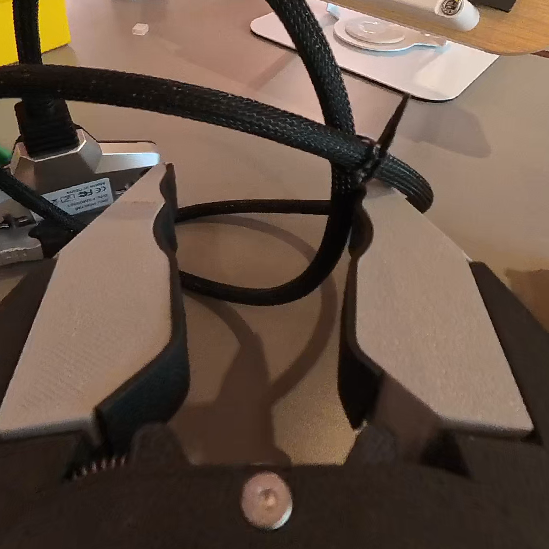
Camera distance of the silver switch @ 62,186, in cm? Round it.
That's 19 cm.
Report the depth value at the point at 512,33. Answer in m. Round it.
Close to 0.25 m.
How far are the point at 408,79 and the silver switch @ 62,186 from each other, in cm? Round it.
Roughly 31 cm.
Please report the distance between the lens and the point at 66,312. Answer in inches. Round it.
The camera is 3 in from the point at 66,312.
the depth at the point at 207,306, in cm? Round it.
Looks like 21 cm.
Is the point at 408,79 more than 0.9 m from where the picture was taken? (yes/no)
no
